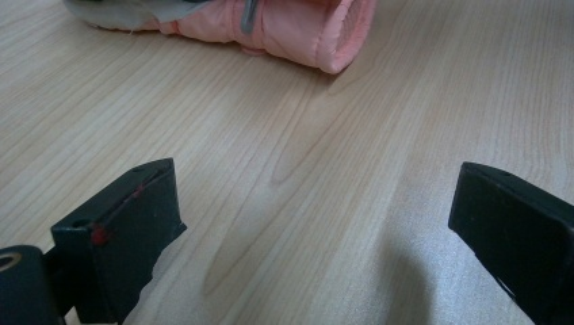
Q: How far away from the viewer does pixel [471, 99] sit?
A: ~5.9 in
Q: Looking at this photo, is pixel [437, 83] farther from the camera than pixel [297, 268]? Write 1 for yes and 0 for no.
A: 1
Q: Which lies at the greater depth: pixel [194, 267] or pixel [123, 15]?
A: pixel [123, 15]
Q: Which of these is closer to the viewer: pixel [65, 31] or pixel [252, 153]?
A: pixel [252, 153]
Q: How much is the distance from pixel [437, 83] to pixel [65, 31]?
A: ~9.3 in
